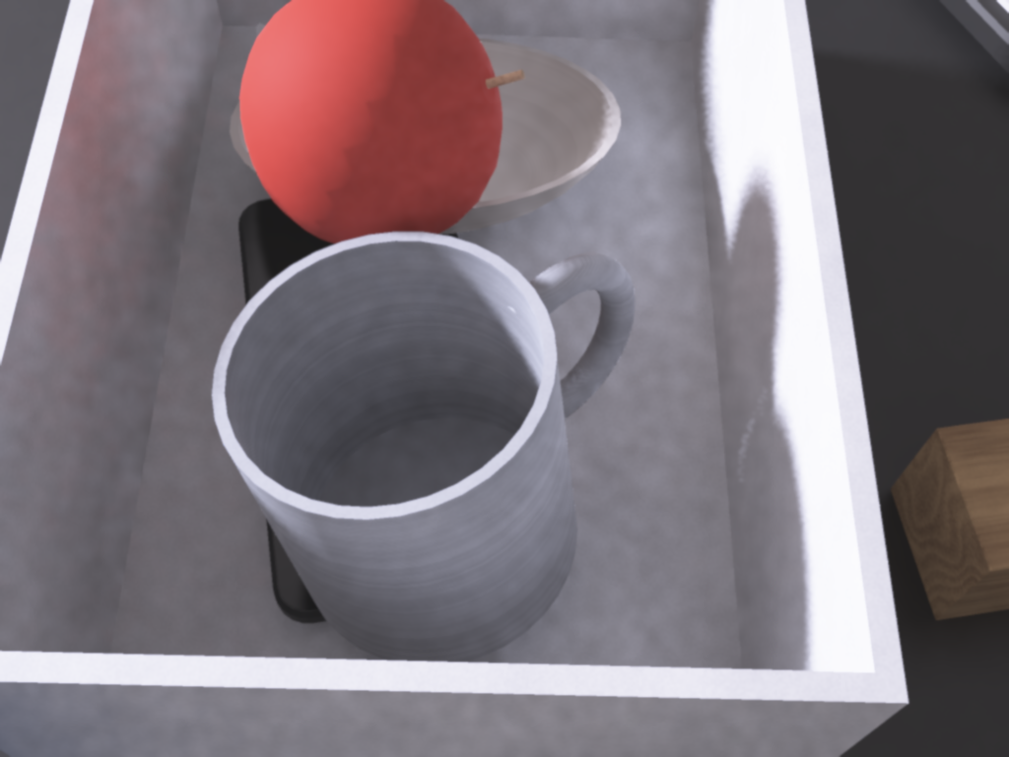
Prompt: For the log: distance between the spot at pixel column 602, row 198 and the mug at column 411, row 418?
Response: around 12.2 centimeters

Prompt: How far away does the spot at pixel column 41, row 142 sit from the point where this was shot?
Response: around 29.9 centimeters

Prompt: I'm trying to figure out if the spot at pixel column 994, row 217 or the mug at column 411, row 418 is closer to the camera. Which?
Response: the mug at column 411, row 418

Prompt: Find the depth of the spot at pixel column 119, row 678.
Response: around 23.4 centimeters

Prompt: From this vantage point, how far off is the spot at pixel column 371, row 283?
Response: around 32.1 centimeters

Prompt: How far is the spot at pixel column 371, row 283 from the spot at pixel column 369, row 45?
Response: around 6.2 centimeters

